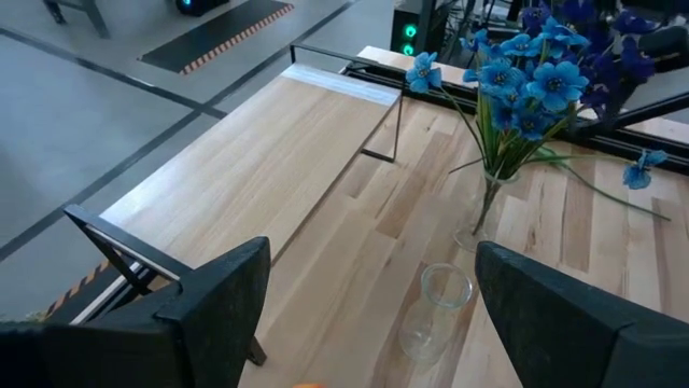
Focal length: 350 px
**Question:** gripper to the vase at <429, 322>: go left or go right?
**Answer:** right

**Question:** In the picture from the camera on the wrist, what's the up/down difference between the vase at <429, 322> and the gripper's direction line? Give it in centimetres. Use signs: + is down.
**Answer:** 24.8

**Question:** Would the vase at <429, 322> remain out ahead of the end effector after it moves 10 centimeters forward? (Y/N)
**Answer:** Y

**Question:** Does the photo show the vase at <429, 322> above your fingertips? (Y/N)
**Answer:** N

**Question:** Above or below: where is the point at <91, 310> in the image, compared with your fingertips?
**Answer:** below

